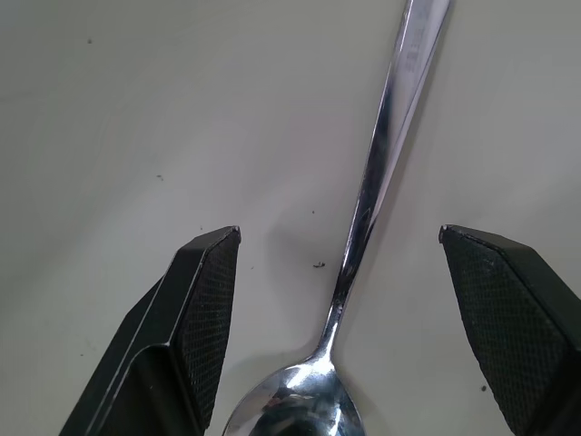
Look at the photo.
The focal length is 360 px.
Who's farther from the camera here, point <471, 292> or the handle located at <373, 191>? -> The handle located at <373, 191> is more distant.
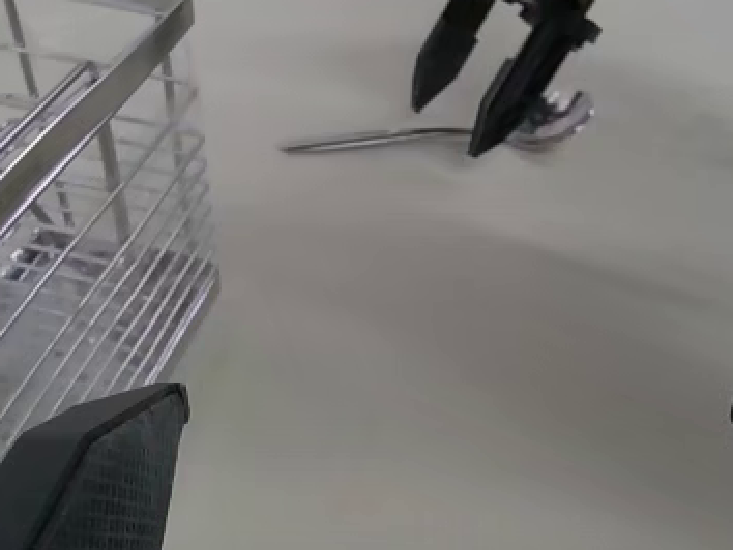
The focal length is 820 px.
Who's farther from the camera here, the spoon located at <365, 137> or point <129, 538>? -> The spoon located at <365, 137> is more distant.
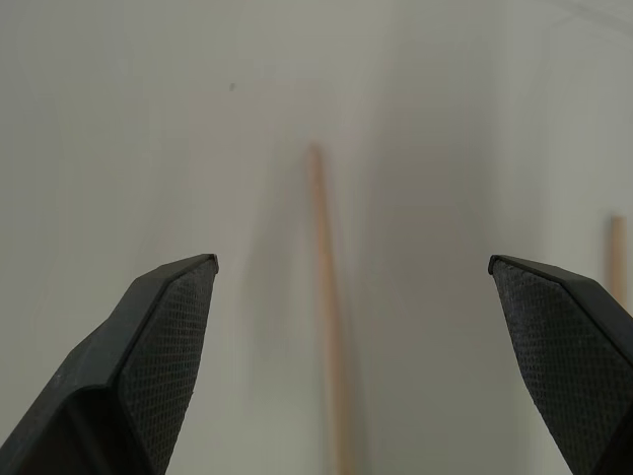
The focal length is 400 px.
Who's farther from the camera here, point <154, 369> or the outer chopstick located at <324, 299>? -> The outer chopstick located at <324, 299> is more distant.
